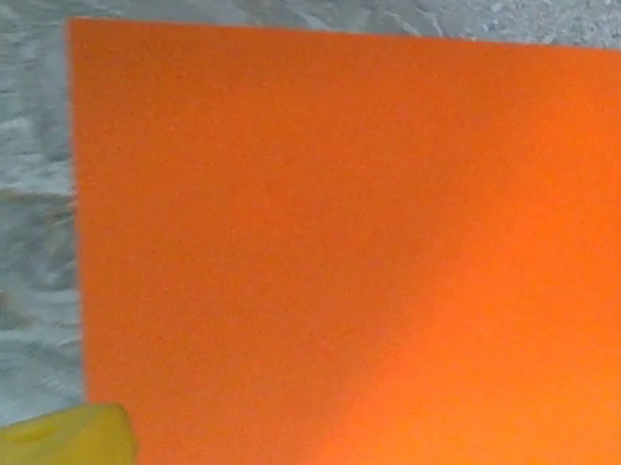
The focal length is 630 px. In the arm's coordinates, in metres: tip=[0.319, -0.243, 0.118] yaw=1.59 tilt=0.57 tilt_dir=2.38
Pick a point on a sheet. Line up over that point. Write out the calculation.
Sheet: pixel (366, 292)
Where the gripper would land: (258, 301)
Offset right in the picture ≈ 0.034 m
Offset up in the picture ≈ 0.000 m
Picture right, in the arm's axes = (cos(yaw), sin(yaw)) = (cos(1.59), sin(1.59)) = (-0.019, 1.000)
Picture up, in the arm's axes = (-sin(yaw), cos(yaw)) = (-1.000, -0.019)
Move = offset right × picture right + offset up × picture up = 0.034 × (-0.019, 1.000) + 0.000 × (-1.000, -0.019) = (-0.001, 0.034) m
New position = tip + move = (0.319, -0.243) + (-0.001, 0.034) = (0.318, -0.209) m
Distance to move = √((-0.001)² + 0.034²) = 0.034 m
Lined up before moving (within 0.02 m)? 0.034 ≥ 0.02, so no
